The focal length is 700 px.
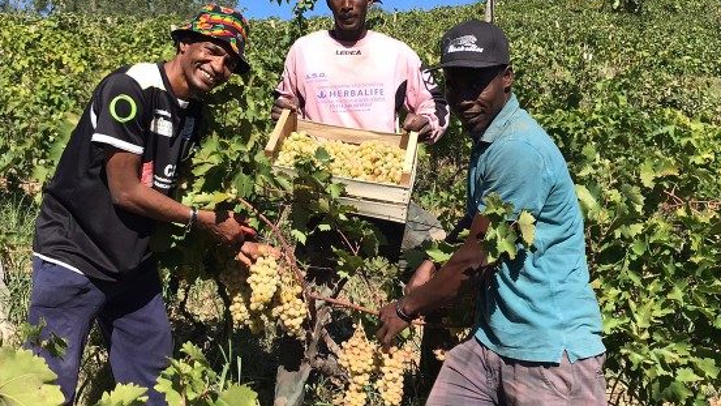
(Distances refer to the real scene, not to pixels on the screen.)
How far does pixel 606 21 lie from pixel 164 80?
31094 millimetres

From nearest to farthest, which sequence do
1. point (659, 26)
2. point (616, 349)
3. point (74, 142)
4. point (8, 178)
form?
point (74, 142) < point (616, 349) < point (8, 178) < point (659, 26)

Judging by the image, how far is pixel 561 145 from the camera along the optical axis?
5.66m

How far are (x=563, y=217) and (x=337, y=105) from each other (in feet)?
5.04

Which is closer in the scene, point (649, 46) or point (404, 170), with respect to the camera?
point (404, 170)

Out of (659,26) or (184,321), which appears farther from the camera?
(659,26)

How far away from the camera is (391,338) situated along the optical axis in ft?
9.06

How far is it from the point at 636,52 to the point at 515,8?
20.8 meters

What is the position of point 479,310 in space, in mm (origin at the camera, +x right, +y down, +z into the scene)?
(436, 393, 2619)

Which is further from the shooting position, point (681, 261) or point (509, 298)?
point (681, 261)

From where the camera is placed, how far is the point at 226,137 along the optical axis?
315 centimetres

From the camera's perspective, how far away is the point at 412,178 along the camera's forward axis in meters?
2.85

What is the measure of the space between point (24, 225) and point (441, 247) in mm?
3917

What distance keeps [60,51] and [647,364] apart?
13507mm

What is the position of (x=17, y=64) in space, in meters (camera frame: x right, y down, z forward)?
(-4.84, -1.95, 9.55)

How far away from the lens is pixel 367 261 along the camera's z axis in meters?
2.95

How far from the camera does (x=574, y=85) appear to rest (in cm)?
1063

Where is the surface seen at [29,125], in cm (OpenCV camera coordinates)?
(-291, -67, 597)

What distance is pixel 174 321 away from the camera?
14.2ft

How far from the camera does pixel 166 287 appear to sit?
173 inches

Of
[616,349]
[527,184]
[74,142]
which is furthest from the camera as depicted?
[616,349]

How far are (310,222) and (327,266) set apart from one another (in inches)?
9.6

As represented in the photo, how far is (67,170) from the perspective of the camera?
8.70 ft
